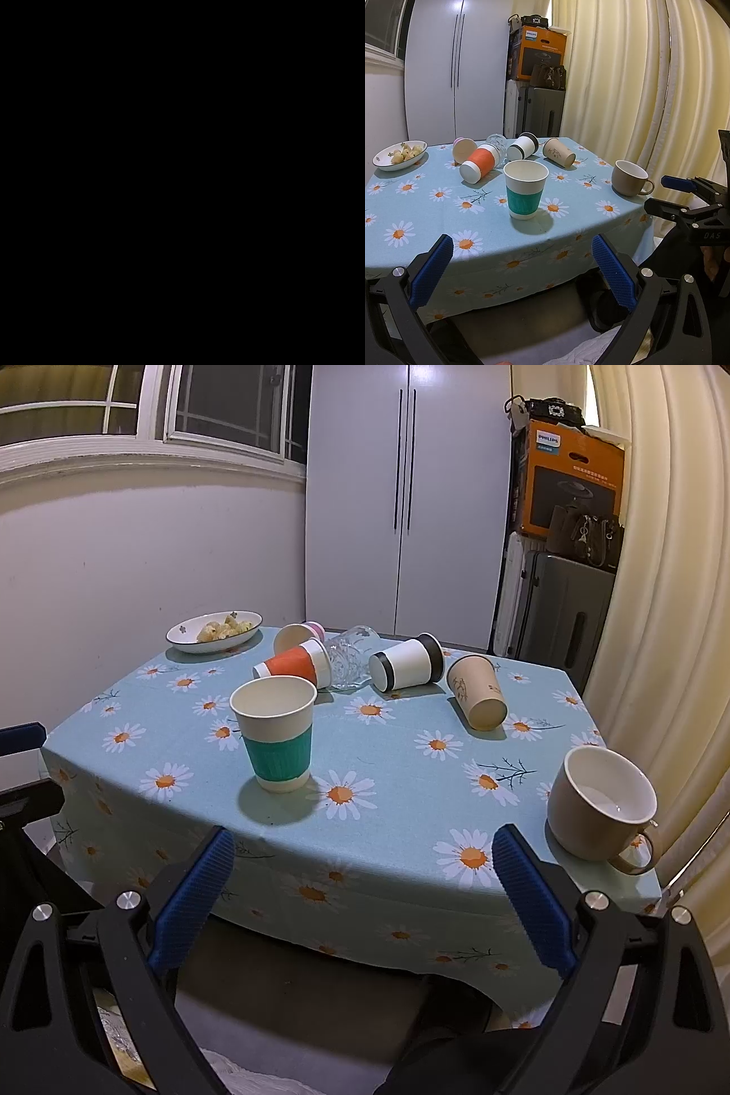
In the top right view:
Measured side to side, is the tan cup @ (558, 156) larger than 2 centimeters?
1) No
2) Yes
2
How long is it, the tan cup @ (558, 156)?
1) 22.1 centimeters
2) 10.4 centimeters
2
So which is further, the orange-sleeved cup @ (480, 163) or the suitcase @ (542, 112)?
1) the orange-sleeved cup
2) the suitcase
2
